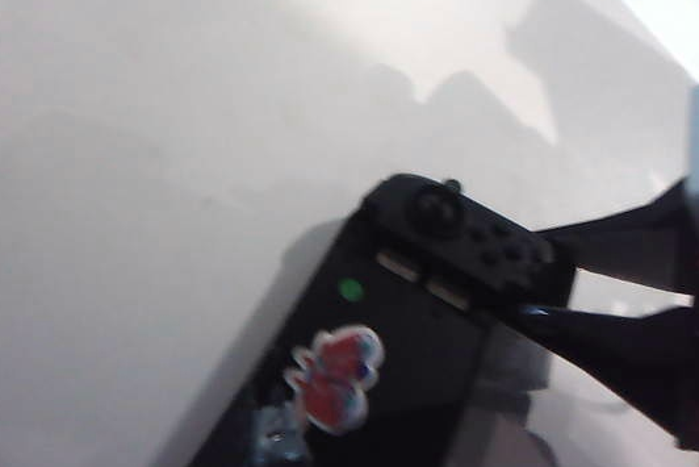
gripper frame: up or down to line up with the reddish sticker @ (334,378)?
down
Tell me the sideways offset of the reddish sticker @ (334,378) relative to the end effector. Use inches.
0.6 to the right
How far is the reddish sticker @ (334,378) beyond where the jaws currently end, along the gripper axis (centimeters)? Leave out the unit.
10.5
